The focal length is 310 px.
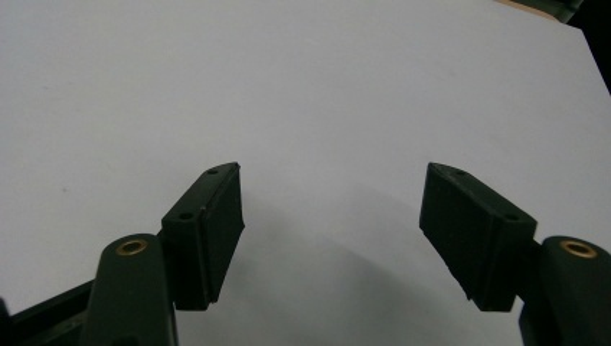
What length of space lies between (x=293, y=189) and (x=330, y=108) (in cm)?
5.7

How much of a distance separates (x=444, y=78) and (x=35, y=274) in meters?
0.22

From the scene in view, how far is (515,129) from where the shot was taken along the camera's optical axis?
0.18 metres

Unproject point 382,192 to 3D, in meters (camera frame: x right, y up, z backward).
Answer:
(0.034, -0.009, -0.137)

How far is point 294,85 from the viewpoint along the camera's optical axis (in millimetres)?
172

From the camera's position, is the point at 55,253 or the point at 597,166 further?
the point at 597,166

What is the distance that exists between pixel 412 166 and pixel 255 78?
0.308 feet

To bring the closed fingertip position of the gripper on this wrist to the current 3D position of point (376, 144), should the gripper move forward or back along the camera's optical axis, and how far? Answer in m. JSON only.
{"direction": "forward", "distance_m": 0.042}

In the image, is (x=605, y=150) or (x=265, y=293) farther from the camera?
(x=605, y=150)

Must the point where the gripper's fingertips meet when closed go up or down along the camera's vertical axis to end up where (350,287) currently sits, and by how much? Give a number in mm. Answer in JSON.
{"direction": "down", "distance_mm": 34}

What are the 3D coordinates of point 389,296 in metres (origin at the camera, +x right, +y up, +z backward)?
(0.030, -0.043, -0.110)

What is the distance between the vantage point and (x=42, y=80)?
0.14 m

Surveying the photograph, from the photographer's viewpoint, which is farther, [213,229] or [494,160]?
[494,160]

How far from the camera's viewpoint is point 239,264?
108mm

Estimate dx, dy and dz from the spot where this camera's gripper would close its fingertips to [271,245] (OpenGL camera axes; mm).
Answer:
(-21, -20, -1)

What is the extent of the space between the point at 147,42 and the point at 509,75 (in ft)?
0.77

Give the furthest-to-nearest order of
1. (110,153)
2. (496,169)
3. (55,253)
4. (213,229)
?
1. (496,169)
2. (110,153)
3. (55,253)
4. (213,229)

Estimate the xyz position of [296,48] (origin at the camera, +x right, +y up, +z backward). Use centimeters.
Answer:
(-0.5, 7.7, -19.4)

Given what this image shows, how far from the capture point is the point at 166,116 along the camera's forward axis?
0.14 m

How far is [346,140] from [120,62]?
12.2 centimetres

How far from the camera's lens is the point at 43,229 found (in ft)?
0.34

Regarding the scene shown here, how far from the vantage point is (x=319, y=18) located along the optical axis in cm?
22.3

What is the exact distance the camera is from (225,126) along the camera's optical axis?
14.5 cm

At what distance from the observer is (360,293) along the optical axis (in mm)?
109

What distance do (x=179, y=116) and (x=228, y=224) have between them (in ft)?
0.27

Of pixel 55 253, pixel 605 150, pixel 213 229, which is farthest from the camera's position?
pixel 605 150

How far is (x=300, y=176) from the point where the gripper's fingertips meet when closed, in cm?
2.5
